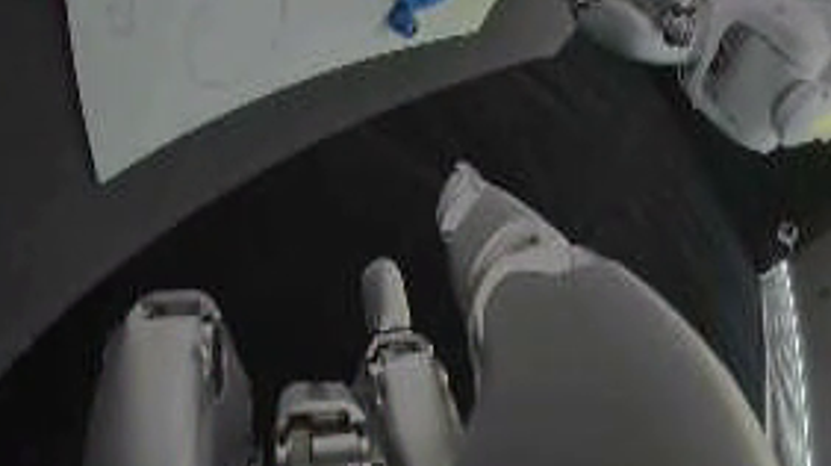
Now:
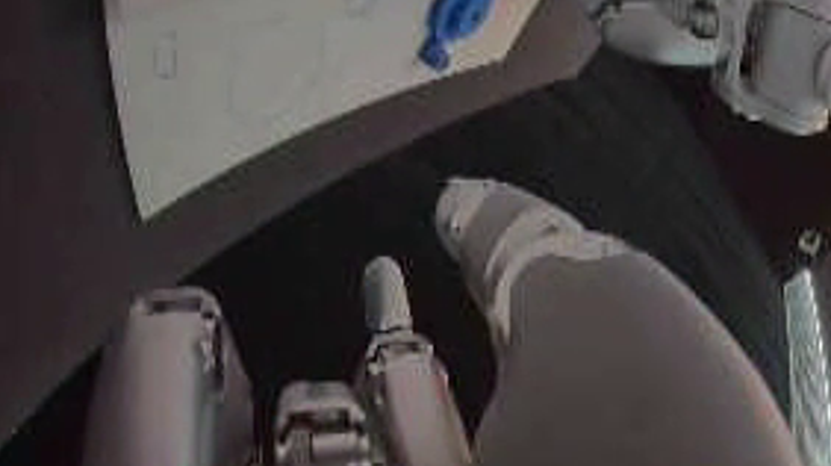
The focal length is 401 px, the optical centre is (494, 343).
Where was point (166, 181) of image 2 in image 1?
[124, 143]
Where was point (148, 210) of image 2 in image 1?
[106, 174]
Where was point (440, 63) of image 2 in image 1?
[409, 30]
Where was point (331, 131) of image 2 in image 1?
[296, 97]
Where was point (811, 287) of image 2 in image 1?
[788, 278]
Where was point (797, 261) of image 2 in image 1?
[774, 251]
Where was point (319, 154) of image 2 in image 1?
[284, 121]
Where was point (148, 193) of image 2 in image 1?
[106, 156]
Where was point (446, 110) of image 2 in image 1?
[417, 82]
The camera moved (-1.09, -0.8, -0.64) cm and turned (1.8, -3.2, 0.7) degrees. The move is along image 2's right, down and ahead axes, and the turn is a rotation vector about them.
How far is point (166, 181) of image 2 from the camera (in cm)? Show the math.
In image 1: (124, 143)
Lens distortion: too large to triangulate
Estimated depth ≈ 16.7 cm
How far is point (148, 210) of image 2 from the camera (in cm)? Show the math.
In image 1: (106, 174)
Lens distortion: too large to triangulate
Estimated depth ≈ 16.9 cm
